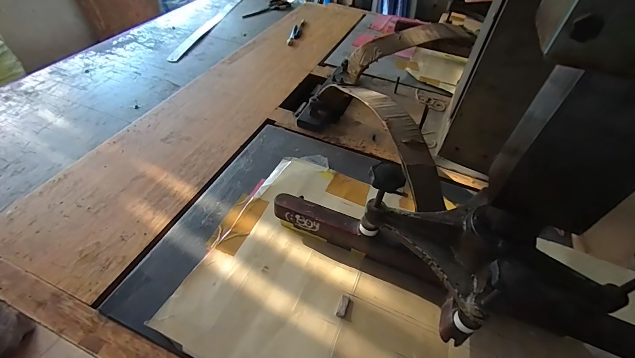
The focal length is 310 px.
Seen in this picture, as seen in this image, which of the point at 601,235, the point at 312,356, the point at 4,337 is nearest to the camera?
the point at 312,356

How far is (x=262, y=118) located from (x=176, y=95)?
0.685 ft

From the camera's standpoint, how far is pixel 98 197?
472mm

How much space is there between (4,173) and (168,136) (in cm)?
25.4

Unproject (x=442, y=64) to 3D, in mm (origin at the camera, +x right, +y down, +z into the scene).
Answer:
(330, -302, 828)

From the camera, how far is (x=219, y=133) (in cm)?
58.9

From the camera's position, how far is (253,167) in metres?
0.533

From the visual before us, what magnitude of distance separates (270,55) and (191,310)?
0.653m

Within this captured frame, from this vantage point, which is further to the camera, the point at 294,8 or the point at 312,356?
the point at 294,8

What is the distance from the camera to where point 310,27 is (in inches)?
37.05

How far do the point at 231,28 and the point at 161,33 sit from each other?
195 millimetres

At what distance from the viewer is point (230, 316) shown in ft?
1.178

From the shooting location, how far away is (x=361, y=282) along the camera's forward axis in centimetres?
40.0

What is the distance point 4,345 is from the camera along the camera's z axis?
100.2 cm

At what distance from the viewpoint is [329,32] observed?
0.927 m

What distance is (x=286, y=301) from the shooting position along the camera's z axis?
14.89 inches

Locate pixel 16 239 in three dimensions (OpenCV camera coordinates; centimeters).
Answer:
(-39.8, 8.0, 41.5)

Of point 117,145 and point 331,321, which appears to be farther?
point 117,145

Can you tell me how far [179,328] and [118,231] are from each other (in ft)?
0.582

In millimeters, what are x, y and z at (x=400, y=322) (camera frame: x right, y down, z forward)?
(97, 168, 368)

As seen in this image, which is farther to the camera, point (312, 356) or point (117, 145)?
point (117, 145)

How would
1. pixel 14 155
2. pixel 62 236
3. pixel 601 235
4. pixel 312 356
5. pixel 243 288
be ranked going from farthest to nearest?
pixel 14 155 > pixel 601 235 > pixel 62 236 > pixel 243 288 > pixel 312 356

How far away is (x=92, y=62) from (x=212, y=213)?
585 millimetres
